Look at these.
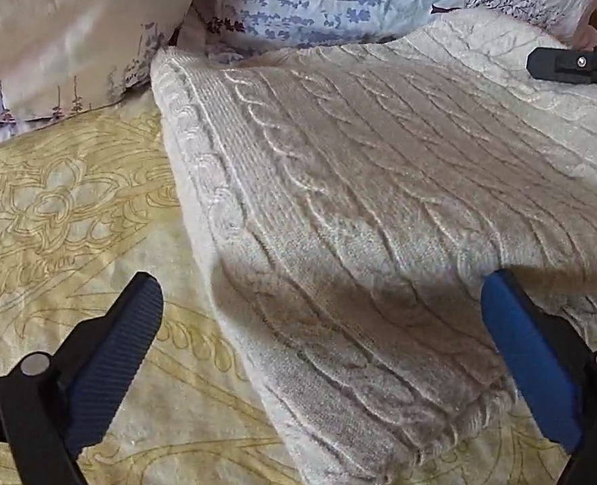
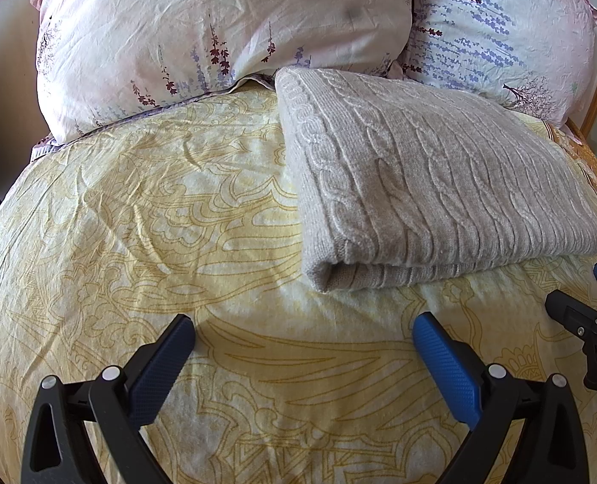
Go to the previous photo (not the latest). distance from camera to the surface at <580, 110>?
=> 162 mm
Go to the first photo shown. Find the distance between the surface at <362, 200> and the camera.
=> 127 mm
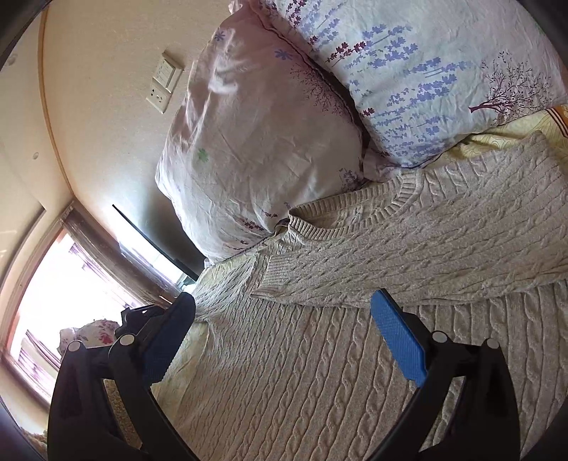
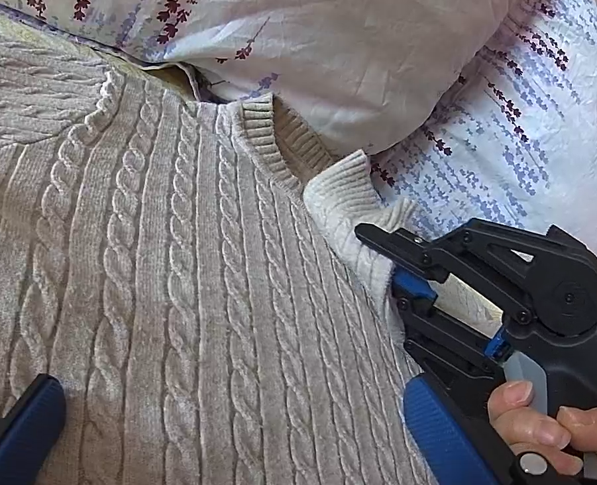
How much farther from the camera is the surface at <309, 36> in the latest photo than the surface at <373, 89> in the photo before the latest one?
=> 60 mm
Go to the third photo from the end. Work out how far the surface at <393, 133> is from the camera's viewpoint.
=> 117 mm
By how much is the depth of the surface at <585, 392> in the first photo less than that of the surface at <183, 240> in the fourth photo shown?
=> 113 mm
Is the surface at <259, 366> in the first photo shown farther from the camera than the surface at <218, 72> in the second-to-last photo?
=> no
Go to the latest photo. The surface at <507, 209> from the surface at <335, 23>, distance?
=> 274 mm
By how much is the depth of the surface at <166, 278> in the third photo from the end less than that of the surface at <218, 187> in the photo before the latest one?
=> 227 mm
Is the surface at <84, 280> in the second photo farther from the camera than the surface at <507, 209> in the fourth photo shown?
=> no
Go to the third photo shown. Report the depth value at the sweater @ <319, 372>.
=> 153 mm
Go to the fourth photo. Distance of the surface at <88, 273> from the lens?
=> 127 mm
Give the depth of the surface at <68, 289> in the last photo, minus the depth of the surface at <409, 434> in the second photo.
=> 39 mm
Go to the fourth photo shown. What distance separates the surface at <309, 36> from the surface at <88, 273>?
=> 223 mm
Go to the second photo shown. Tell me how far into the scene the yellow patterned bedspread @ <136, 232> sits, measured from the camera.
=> 148 mm
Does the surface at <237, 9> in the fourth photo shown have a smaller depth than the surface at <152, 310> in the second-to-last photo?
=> yes
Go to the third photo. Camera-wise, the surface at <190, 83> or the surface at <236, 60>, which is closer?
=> the surface at <236, 60>
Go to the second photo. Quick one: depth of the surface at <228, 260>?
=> 134 mm
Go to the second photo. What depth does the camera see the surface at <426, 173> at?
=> 111 mm
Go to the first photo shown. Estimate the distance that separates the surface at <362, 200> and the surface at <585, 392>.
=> 85 mm
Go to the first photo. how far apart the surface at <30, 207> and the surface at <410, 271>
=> 187 mm
